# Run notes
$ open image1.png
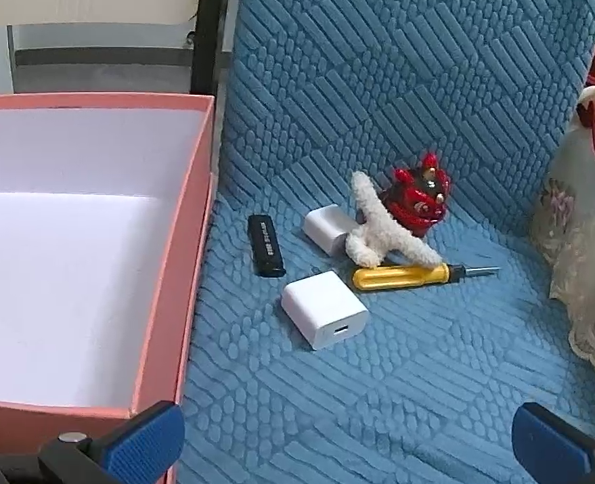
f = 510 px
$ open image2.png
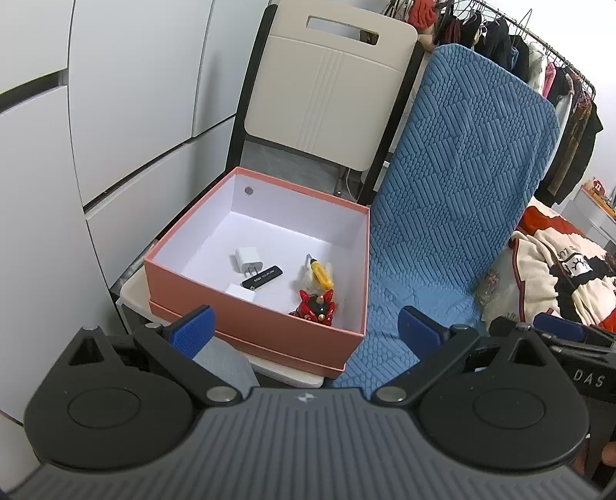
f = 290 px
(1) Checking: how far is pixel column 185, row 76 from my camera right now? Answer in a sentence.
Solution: The estimated depth of pixel column 185, row 76 from the camera is 51.6 cm.
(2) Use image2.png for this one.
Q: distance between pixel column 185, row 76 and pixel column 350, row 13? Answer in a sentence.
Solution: The segment joining pixel column 185, row 76 and pixel column 350, row 13 has a length of 37.9 cm.
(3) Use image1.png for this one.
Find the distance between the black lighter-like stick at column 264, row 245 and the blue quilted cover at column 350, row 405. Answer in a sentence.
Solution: The distance from the black lighter-like stick at column 264, row 245 to the blue quilted cover at column 350, row 405 is 17.9 cm.
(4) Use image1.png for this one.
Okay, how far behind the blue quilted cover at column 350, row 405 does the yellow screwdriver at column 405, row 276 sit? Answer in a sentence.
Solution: From the viewpoint, the yellow screwdriver at column 405, row 276 is farther than the blue quilted cover at column 350, row 405 by approximately 10.4 cm.
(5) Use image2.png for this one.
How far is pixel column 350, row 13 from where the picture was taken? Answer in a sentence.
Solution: The camera's distance to pixel column 350, row 13 comes out to 43.5 cm.
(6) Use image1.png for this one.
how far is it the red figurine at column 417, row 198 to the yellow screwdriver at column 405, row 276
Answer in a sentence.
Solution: The red figurine at column 417, row 198 and the yellow screwdriver at column 405, row 276 are 7.4 cm apart.
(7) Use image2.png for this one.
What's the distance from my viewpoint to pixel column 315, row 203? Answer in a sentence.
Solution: From where the picture was taken, pixel column 315, row 203 is about 61.9 cm away.
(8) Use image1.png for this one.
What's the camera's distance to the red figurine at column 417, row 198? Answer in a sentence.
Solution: The image puts the red figurine at column 417, row 198 at a depth of 46.7 cm.
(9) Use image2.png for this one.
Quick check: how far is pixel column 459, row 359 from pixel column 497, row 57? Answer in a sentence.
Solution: The real-world distance between pixel column 459, row 359 and pixel column 497, row 57 is approximately 168.9 cm.
